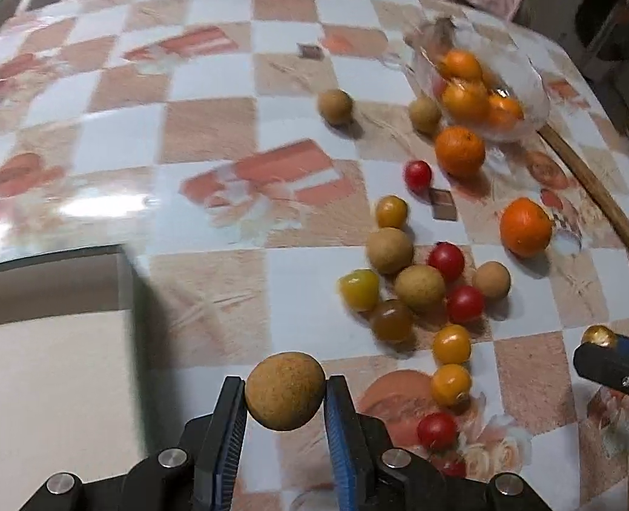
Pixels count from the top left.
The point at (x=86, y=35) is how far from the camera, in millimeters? 283 millimeters
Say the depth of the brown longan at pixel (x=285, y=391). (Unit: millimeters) 106 millimeters
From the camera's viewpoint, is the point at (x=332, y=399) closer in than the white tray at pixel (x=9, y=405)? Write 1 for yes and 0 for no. 1
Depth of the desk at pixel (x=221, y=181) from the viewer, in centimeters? 22 centimeters
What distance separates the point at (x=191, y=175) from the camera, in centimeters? 22 centimeters
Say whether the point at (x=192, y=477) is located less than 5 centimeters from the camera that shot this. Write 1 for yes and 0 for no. 0
